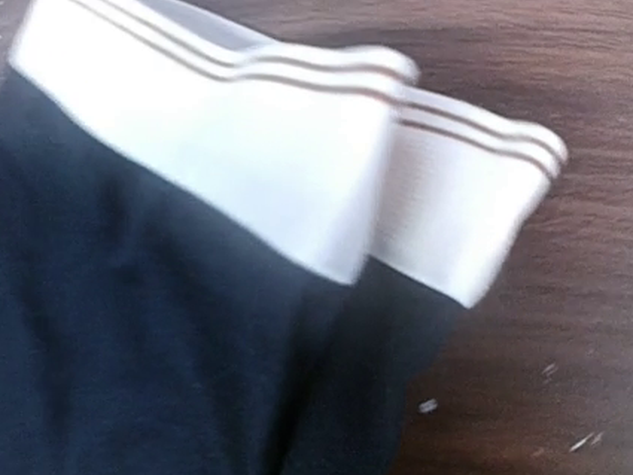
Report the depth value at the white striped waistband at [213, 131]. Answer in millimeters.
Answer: Maybe 126 mm.
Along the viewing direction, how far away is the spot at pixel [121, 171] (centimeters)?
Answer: About 14 cm.
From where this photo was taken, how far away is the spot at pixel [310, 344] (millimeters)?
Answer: Somewhere near 115 mm.
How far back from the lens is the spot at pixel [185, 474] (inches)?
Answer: 5 in.
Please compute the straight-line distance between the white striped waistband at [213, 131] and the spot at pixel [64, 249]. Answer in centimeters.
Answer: 6 cm or so.
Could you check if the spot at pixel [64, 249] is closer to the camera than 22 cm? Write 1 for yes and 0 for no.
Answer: 1
